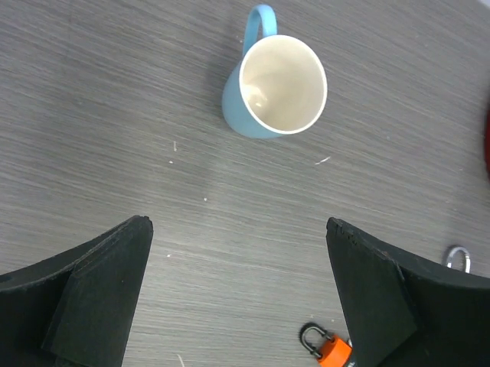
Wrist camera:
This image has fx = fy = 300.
Along the tool's pointing axis, how far past the tip is the light blue cup? No need to be exact. Tell me briefly.
Answer: Looking down the gripper's axis, the fingertips are behind the light blue cup by 21cm.
Fingertips: closer than 70cm to the padlock?
Answer: yep
How far does the light blue cup sit to either side of the jaws? No need to be exact. Tell me briefly.
Answer: Measured sideways from the fingers, the position of the light blue cup is 4cm right.
